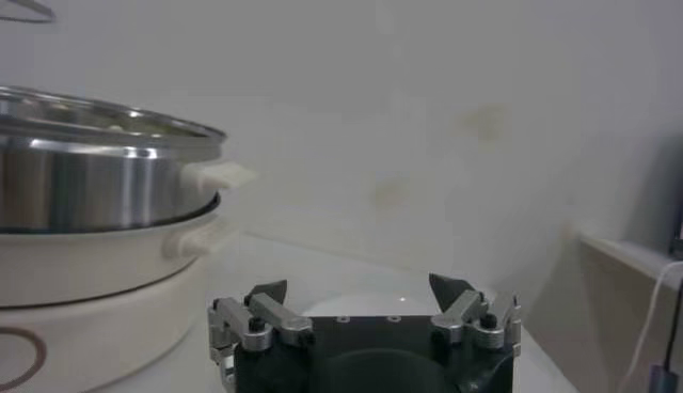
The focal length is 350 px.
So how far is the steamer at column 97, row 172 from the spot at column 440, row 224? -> 58.0cm
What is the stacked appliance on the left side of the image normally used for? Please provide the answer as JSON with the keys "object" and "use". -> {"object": "food steamer", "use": "cooking food with steam"}
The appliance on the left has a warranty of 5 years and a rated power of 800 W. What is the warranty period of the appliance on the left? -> 5 years
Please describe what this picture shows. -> The picture shows a black and metallic gripper in front of a white surface, with a stacked cooking appliance on the left and a pale, slightly stained wall behind.
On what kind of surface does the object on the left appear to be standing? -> It appears to be standing on a plain white surface beside a wall.
